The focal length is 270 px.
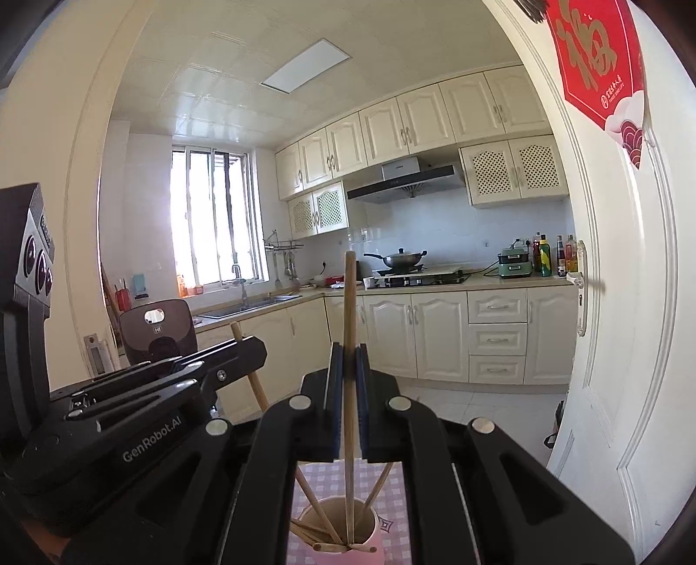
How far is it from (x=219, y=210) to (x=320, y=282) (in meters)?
1.27

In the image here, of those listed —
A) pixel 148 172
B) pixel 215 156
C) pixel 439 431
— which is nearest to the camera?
pixel 439 431

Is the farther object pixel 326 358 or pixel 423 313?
pixel 326 358

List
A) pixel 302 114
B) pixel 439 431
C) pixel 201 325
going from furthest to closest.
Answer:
pixel 302 114, pixel 201 325, pixel 439 431

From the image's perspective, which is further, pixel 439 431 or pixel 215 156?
pixel 215 156

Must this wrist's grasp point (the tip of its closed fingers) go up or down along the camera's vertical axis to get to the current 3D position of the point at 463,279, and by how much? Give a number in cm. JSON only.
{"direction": "up", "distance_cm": 6.4}

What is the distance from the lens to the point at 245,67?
118.4cm

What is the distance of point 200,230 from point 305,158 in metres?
1.21

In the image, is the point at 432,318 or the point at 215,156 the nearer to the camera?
the point at 432,318

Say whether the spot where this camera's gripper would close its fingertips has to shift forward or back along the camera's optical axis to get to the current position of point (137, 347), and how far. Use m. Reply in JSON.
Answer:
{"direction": "forward", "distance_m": 0.509}

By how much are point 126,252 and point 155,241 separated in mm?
268

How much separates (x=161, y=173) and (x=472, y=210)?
2.57 m

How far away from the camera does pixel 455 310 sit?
1.67m

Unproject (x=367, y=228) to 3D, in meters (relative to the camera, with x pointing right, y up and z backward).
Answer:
(0.198, 0.535, -2.599)

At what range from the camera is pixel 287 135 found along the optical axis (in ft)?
7.74

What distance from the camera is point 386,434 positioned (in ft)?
0.23

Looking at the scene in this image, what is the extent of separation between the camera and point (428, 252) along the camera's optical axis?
226.0cm

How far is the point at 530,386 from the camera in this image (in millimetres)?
1399

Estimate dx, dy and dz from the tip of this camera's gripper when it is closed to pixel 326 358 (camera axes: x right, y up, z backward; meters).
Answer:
(-0.179, -0.626, -2.168)

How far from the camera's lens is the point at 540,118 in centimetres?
119.2

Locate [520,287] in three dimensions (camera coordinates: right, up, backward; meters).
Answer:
(1.052, -0.030, -1.389)

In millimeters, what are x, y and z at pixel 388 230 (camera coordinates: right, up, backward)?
(383, 489, -2463)

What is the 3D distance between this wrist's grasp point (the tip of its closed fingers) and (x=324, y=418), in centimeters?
5.5

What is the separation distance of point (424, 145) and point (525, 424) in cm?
196.7

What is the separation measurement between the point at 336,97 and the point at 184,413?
7.528ft

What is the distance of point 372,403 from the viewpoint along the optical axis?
0.08 m

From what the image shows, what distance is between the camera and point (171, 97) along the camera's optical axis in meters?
1.22
